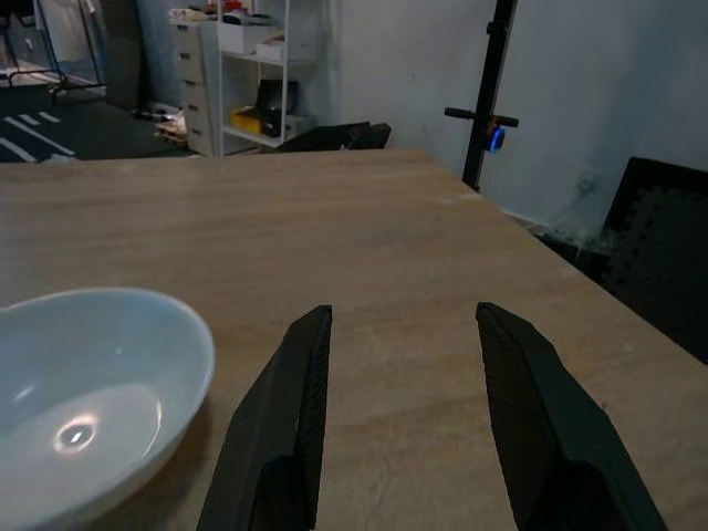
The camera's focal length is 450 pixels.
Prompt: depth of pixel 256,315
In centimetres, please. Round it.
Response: 31 cm

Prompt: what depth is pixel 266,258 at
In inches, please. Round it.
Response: 15 in

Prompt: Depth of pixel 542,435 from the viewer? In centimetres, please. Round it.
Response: 7 cm

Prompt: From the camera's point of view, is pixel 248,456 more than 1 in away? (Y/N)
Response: Y

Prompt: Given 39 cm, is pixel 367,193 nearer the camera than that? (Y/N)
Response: N

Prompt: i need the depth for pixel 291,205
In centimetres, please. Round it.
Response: 49 cm

